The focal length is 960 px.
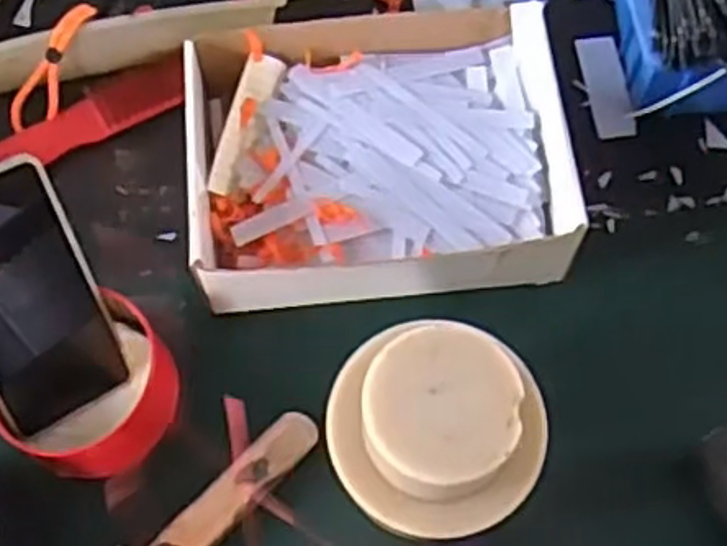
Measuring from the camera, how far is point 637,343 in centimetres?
64.0

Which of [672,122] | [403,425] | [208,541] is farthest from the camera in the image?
[672,122]

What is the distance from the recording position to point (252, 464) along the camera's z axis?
1.926 ft

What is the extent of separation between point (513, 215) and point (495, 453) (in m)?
0.220

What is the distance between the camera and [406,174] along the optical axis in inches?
25.10

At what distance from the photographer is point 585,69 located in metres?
0.726

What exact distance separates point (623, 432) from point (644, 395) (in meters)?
0.031

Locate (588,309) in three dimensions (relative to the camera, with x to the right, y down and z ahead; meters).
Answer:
(0.151, 0.024, 0.647)

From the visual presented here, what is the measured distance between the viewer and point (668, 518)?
0.590 m

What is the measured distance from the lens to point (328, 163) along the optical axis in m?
0.642

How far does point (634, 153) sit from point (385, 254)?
0.685ft

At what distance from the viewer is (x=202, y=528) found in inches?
22.52

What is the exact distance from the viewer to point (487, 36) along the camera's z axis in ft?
2.193

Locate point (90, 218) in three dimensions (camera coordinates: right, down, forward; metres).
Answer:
(-0.192, -0.038, 0.675)

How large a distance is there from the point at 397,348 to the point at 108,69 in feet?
1.152

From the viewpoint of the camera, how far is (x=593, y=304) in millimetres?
649

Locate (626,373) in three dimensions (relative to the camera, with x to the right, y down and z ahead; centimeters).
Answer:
(17.1, 6.5, 62.9)

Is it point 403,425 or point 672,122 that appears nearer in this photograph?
point 403,425

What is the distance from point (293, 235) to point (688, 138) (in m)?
0.302

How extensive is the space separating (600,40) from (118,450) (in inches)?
18.23

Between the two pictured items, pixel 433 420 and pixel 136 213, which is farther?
pixel 136 213

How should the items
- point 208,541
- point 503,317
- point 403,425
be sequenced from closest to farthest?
1. point 403,425
2. point 208,541
3. point 503,317

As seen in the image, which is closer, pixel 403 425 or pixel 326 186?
pixel 403 425
